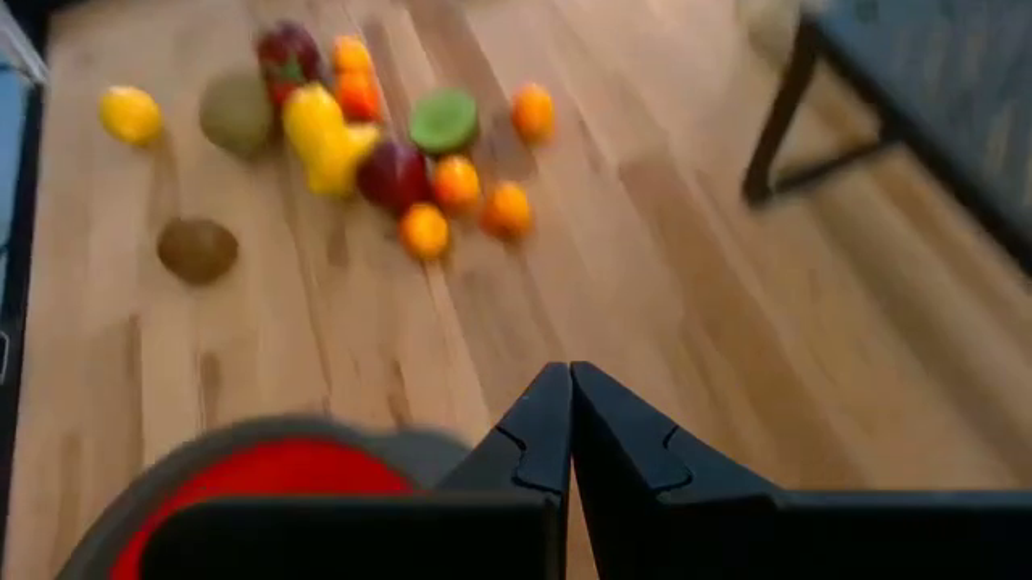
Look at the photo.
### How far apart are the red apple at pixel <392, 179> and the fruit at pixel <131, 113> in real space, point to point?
10.4 inches

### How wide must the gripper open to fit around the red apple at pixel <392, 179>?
1.8 inches

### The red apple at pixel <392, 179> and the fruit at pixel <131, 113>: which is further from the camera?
The fruit

